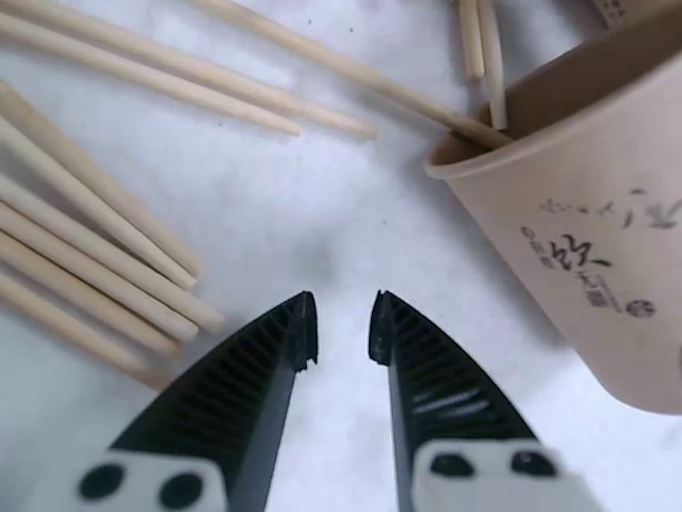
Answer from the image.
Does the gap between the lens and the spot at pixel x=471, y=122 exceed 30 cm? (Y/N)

N

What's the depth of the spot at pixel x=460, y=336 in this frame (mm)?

~169 mm

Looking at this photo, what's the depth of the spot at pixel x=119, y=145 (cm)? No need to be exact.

~14 cm

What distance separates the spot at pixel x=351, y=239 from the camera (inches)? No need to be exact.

~6 in

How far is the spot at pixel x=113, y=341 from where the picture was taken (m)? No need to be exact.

~0.14 m

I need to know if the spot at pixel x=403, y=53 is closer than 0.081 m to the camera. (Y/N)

N

